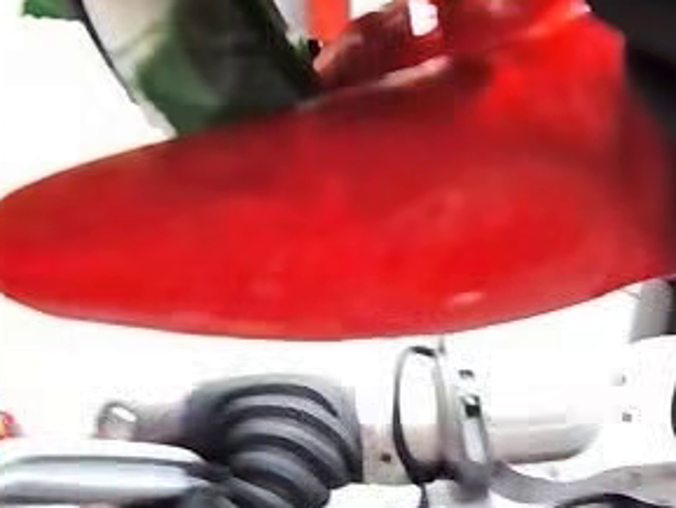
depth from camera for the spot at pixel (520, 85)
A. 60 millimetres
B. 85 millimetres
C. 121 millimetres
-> B
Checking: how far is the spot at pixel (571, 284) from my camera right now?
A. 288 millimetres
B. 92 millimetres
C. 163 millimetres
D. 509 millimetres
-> B
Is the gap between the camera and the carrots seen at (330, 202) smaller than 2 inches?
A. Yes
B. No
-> B
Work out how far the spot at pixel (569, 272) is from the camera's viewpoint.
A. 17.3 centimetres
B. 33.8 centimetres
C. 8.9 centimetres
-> C
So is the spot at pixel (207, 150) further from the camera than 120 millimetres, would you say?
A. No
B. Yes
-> A
